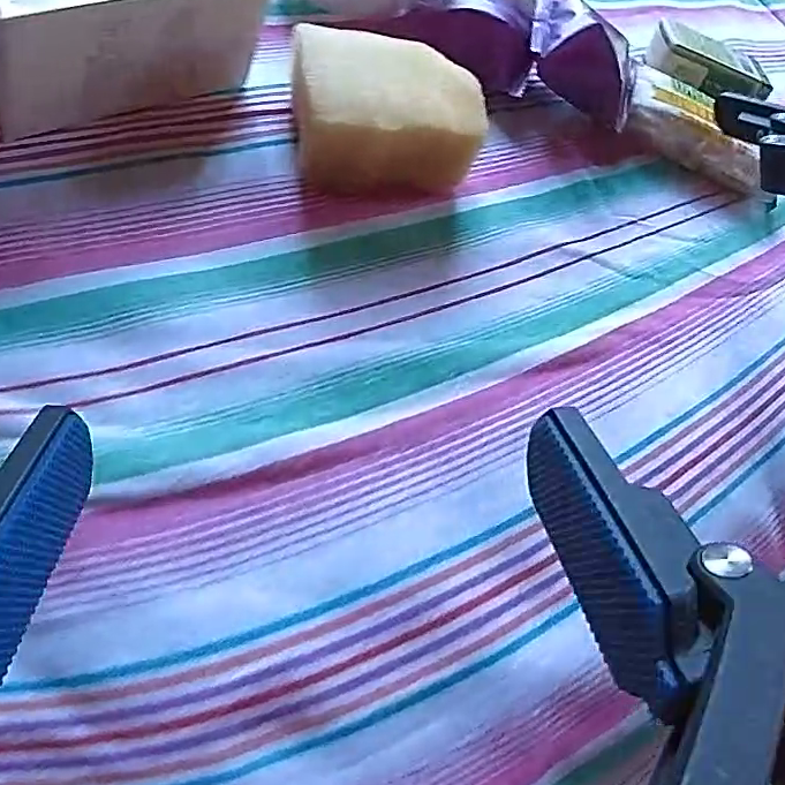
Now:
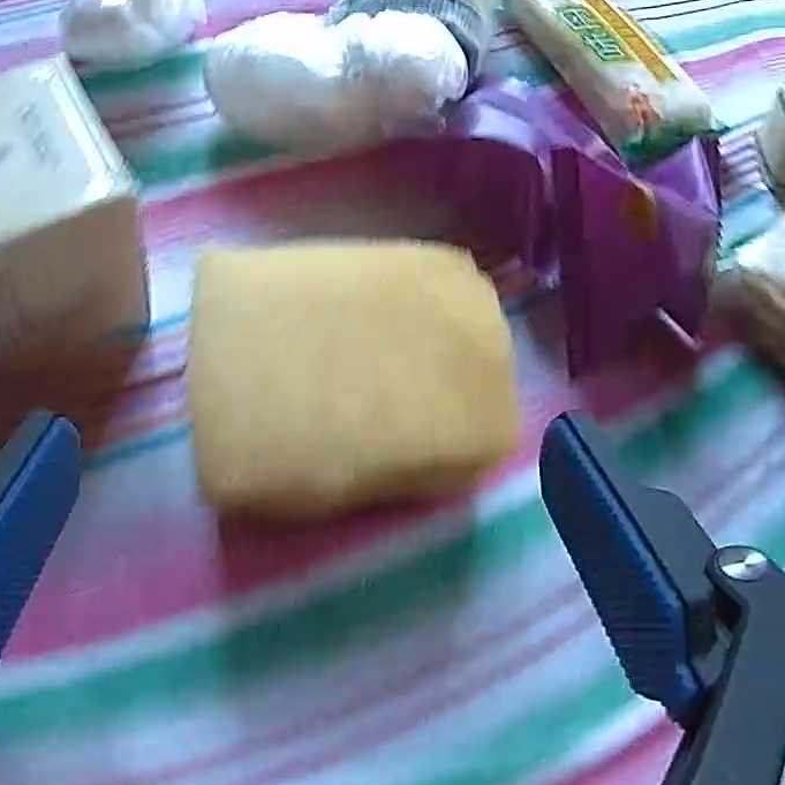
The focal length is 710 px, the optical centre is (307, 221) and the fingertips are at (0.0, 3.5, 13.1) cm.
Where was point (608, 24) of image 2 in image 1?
out of view
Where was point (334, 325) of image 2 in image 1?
[386, 64]
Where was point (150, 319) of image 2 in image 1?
[246, 85]
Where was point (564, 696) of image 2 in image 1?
[524, 317]
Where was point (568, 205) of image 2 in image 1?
[528, 53]
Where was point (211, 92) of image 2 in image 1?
out of view
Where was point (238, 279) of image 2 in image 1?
[328, 39]
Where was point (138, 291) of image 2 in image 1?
[245, 64]
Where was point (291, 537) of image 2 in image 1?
[346, 198]
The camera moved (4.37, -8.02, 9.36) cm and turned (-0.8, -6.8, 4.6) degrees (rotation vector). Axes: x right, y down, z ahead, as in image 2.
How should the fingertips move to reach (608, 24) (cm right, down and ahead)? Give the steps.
Match in image 1: out of view, so can't triangulate
Depth ≈ 24.9 cm
Right of the camera ≈ 11.6 cm
Down from the camera ≈ -7.6 cm
Offset = (right, down, depth) - fingertips = (11.6, -7.6, 24.9) - (0.0, 3.5, 13.1) = (11.6, -11.1, 11.8) cm
Between the fingers? no
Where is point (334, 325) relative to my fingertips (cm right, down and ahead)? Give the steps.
Match in image 1: (386, 64)
Lens distortion: small
Corrected for the turn = (386, 64) rotated by (0.8, 6.8, -4.6) degrees = (459, 41)
Parallax in y = 41 - 325 = -284 px
Pixels from centre = 41 - 221 = -180 px
Depth = (focal length × move down - pixels from centre × move ahead) / parallax = (710 × (-8.02) - (-180) × 9.36) / (-284) = (-5694.2 - (-1684.8)) / (-284) = -4009.4 / (-284) = 14.1 cm
Right of the camera = (x - centre x) × depth / focal length = (334 - 307) × 14.1 / 710 = 0.5 cm
Down from the camera = (y - centre y) × depth / focal length = (325 - 221) × 14.1 / 710 = 2.1 cm
Offset = (right, down, depth) - fingertips = (0.5, 2.1, 14.1) - (0.0, 3.5, 13.1) = (0.5, -1.4, 1.0) cm
Between the fingers? maybe
